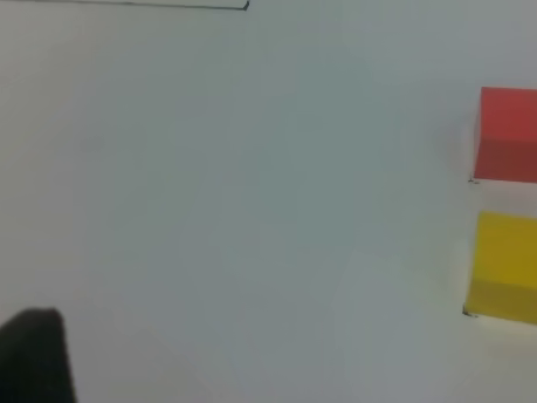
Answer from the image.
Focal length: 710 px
left/right shift for the yellow cube near x=514, y=286 (centimeters; count right as positive) = +10.8
camera depth of the yellow cube near x=514, y=286 (centimeters) = 35.0
the red block near x=514, y=128 lateral displacement from the jaws (centimeters; positive means right) = +12.8
forward TCP travel left to the red block near x=514, y=128 (centimeters) = 27.8
